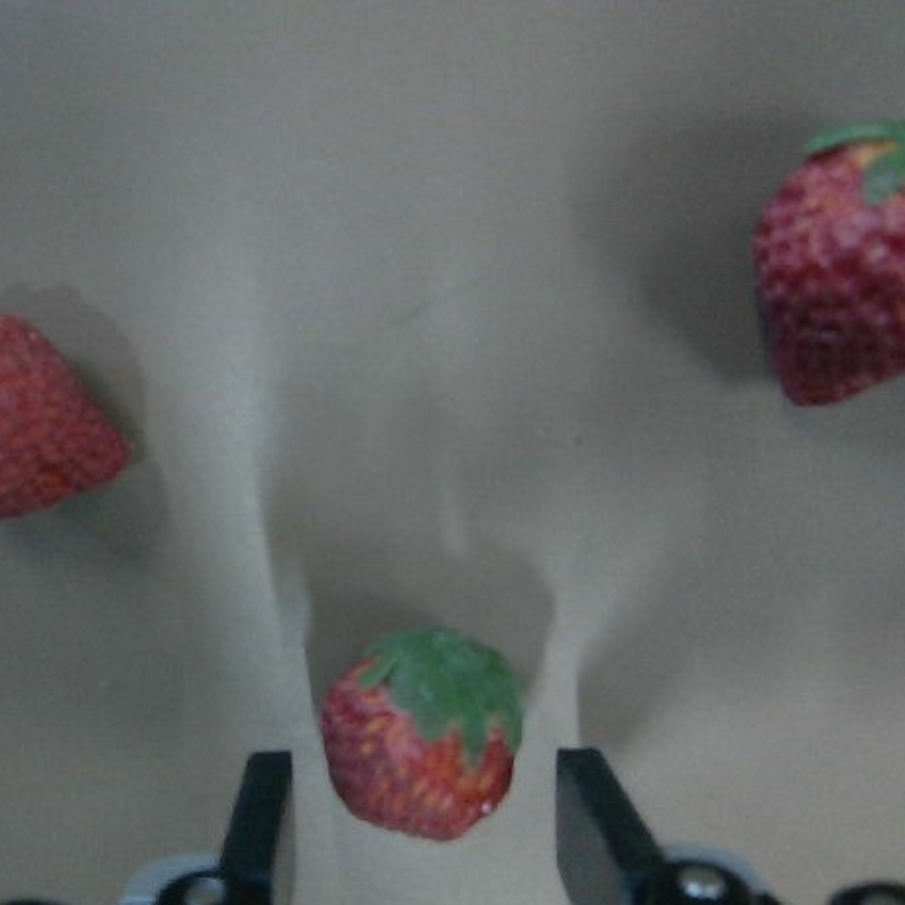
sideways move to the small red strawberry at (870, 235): right by 48 millimetres
